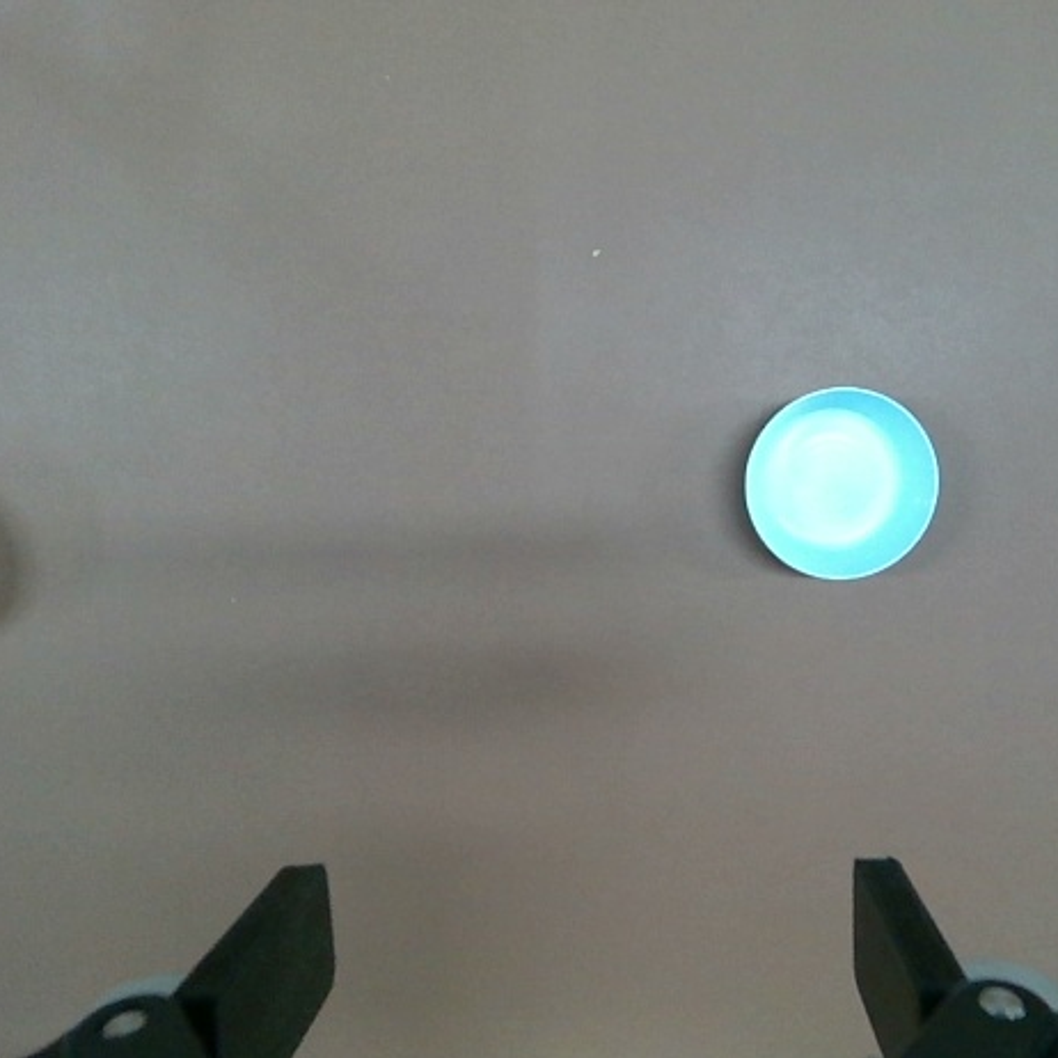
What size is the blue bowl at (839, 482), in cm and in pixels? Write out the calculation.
Real size ≈ 12.5 cm
Opposite edges: (743, 484), (940, 484)
Size in the image = 940 - 743 = 197 px
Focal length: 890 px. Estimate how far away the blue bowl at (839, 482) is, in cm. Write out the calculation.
Depth = focal length · real size / size in the image = 890 · 12.5 / 197 = 56.5 cm
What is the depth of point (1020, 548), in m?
0.597
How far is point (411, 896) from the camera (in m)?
0.651
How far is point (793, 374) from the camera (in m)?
0.584
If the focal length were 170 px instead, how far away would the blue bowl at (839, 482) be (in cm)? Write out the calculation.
Depth = focal length · real size / size in the image = 170 · 12.5 / 197 = 10.8 cm
